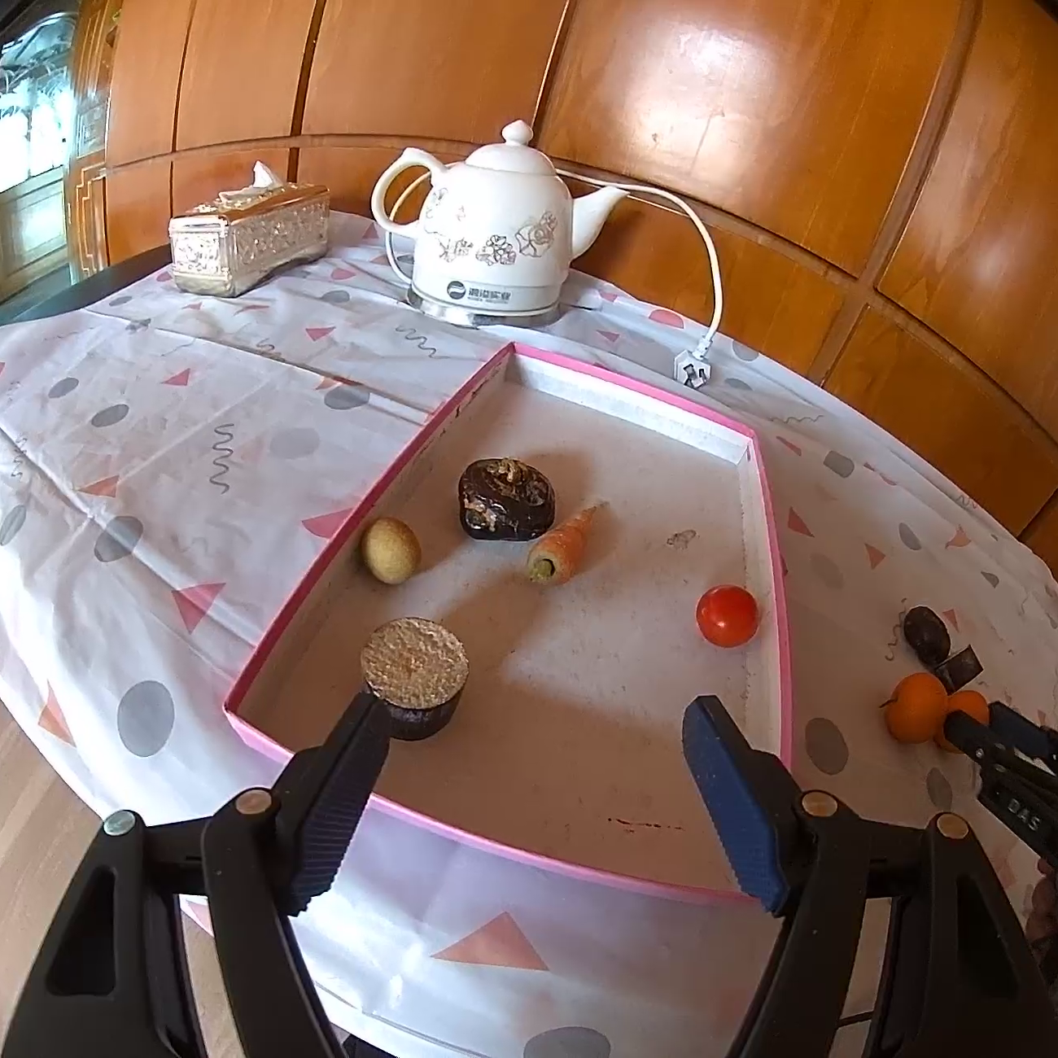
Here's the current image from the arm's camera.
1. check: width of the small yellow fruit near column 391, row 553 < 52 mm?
Yes.
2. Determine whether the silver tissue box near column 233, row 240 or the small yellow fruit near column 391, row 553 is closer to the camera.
The small yellow fruit.
